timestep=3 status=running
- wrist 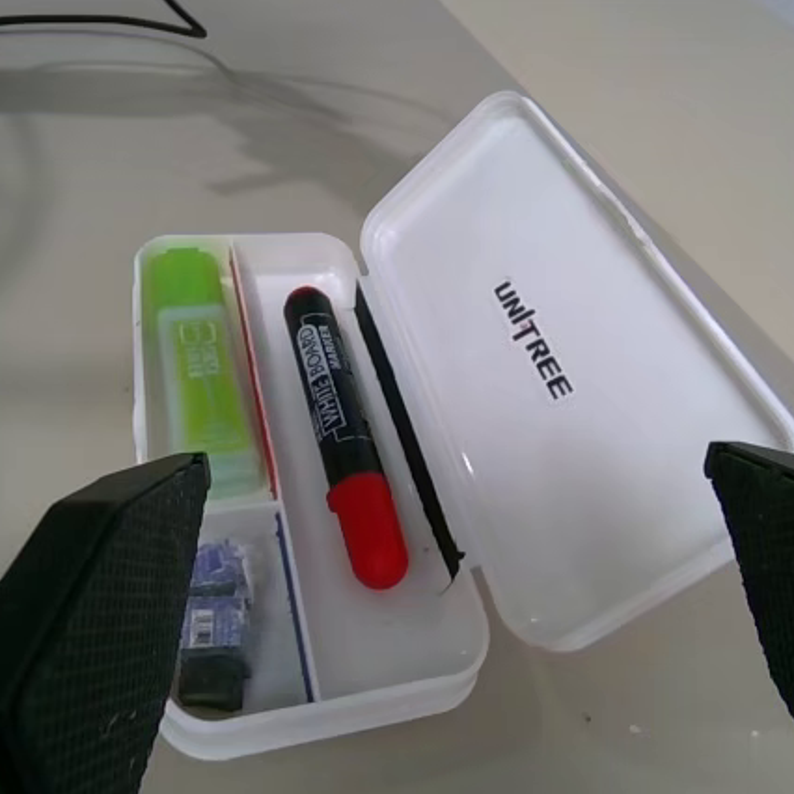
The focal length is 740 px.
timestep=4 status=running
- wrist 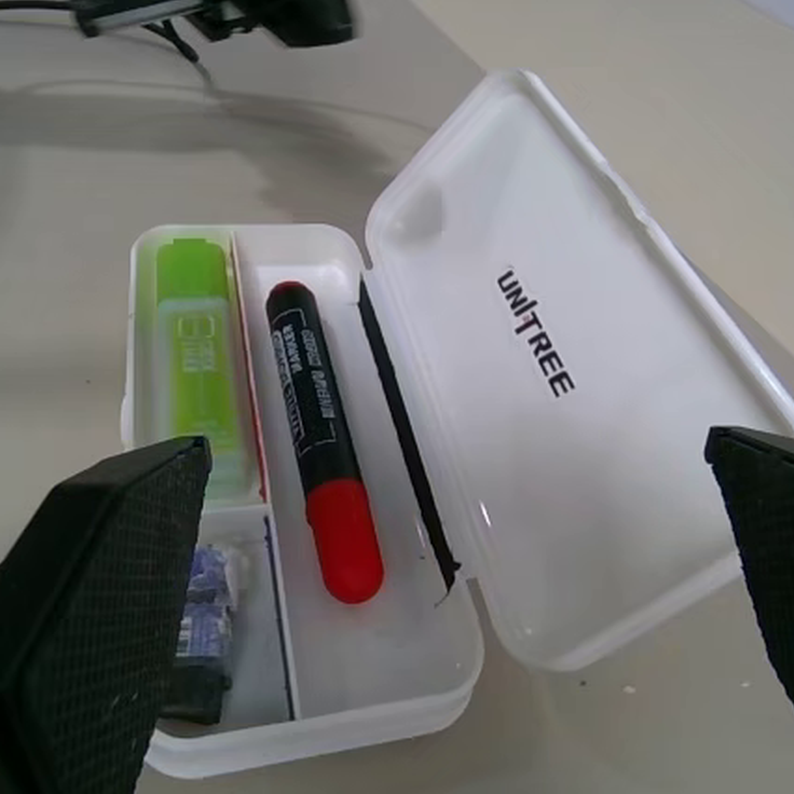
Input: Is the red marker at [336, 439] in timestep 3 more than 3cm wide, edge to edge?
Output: Nope.
